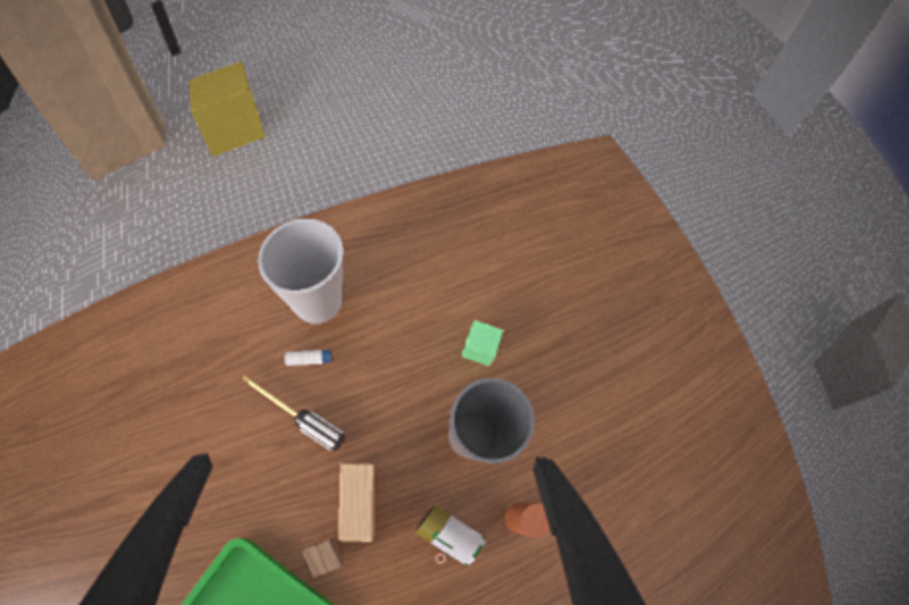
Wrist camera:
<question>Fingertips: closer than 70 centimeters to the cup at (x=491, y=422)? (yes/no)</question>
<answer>yes</answer>
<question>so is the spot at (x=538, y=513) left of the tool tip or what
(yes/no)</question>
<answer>no</answer>
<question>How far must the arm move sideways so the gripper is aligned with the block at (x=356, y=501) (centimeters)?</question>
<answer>left 3.4</answer>
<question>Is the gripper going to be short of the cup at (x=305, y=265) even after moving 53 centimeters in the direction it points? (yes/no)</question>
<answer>no</answer>
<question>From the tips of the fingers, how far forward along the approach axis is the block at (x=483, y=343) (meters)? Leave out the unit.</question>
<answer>0.302</answer>
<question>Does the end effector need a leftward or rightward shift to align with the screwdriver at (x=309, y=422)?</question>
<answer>left</answer>
